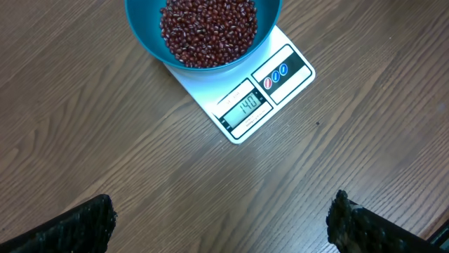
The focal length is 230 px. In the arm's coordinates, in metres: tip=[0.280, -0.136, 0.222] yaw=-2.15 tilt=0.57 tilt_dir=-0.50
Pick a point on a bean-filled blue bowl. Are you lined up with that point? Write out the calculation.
Bean-filled blue bowl: at (140, 28)
Going straight down, the gripper lands at: (232, 168)
Gap right in the image ≈ -0.102 m
Gap up in the image ≈ 0.160 m
Image right, in the arm's axes = (cos(yaw), sin(yaw)) = (cos(-2.15), sin(-2.15)) = (-0.547, -0.837)
Image up, in the arm's axes = (-sin(yaw), cos(yaw)) = (0.837, -0.547)
Move = gap right × image right + gap up × image up = -0.102 × (-0.547, -0.837) + 0.160 × (0.837, -0.547) = (0.190, -0.002) m
New position = tip + move = (0.280, -0.136) + (0.190, -0.002) = (0.470, -0.138) m
Length of the move = √(0.190² + (-0.002)²) = 0.190 m
Lined up (within 0.02 m)? 0.190 ≥ 0.02, so no
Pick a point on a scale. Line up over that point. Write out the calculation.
Scale: at (281, 70)
Going straight down, the gripper lands at: (232, 168)
Gap right in the image ≈ 0.067 m
Gap up in the image ≈ 0.135 m
Image right, in the arm's axes = (cos(yaw), sin(yaw)) = (cos(-2.15), sin(-2.15)) = (-0.547, -0.837)
Image up, in the arm's axes = (-sin(yaw), cos(yaw)) = (0.837, -0.547)
Move = gap right × image right + gap up × image up = 0.067 × (-0.547, -0.837) + 0.135 × (0.837, -0.547) = (0.076, -0.130) m
New position = tip + move = (0.280, -0.136) + (0.076, -0.130) = (0.356, -0.266) m
Length of the move = √(0.076² + (-0.130)²) = 0.151 m
Already lined up (within 0.02 m)? 0.151 ≥ 0.02, so no
